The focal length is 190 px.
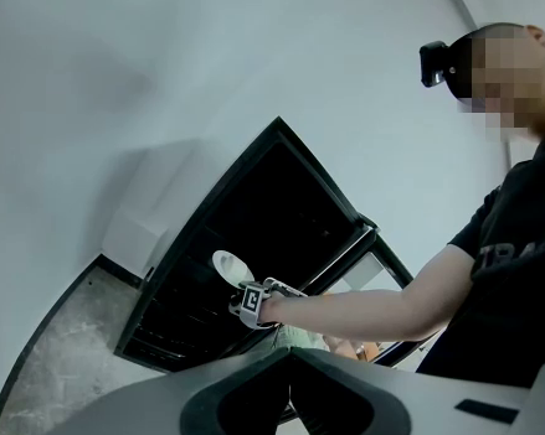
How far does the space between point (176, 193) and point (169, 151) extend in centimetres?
17.5

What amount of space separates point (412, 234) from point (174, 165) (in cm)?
146.8

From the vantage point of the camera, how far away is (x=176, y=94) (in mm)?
622

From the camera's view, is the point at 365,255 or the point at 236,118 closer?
the point at 365,255

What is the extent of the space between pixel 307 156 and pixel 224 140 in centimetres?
48.6

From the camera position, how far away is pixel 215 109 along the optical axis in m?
0.707

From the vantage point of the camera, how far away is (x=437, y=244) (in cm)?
119.2

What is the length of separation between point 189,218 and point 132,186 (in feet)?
1.768

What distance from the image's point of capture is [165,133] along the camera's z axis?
27.04 inches

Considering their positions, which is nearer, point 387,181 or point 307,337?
point 307,337

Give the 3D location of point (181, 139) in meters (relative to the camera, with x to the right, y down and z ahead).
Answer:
(-0.358, -0.320, 0.711)

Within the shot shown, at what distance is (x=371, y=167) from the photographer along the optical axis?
3.019 ft

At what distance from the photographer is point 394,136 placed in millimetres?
884

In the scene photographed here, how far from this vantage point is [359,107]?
0.814 m

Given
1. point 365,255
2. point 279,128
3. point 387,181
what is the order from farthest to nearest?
point 387,181 > point 365,255 > point 279,128

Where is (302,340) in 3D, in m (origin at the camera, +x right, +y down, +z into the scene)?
(0.113, 0.477, 0.624)

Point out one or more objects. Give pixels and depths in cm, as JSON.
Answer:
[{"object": "plate", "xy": [232, 267], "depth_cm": 51.0}]

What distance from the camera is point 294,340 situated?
0.610m
